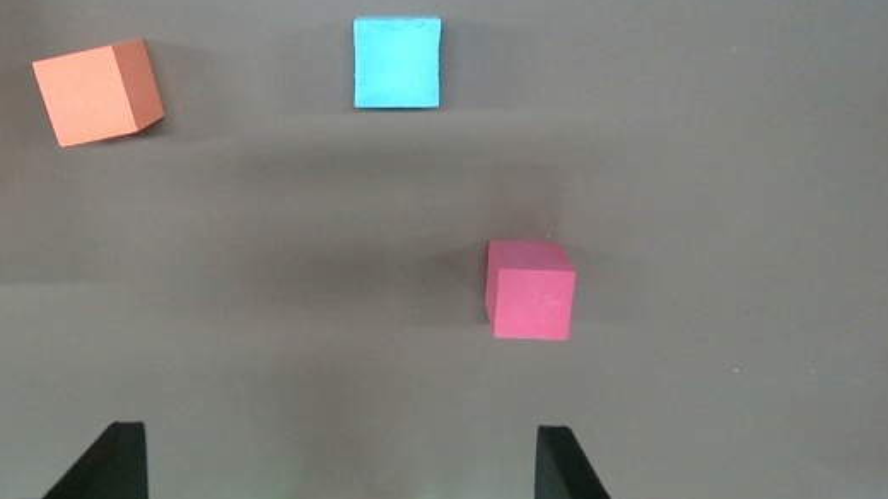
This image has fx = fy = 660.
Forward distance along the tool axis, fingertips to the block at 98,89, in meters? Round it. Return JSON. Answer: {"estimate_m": 0.31}
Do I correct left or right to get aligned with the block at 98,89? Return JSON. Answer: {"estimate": "left"}
